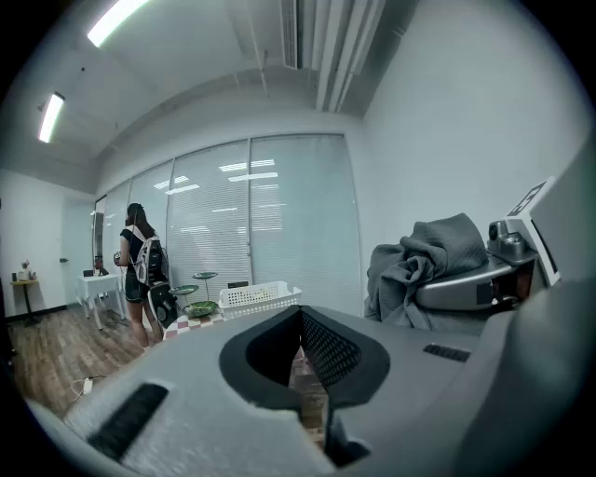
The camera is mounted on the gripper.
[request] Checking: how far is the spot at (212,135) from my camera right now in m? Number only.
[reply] 1.38
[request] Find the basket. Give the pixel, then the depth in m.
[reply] (257,296), 0.74 m
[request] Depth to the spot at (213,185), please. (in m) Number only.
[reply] 1.35
